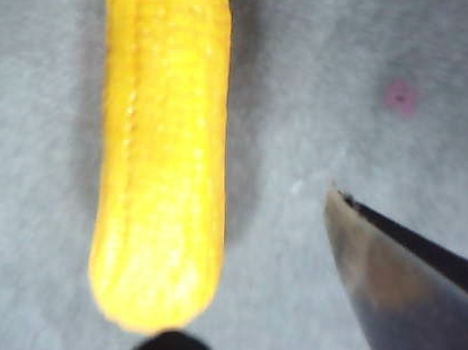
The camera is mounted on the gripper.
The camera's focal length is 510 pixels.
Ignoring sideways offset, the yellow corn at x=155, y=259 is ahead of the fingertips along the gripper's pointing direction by 0.4 in.
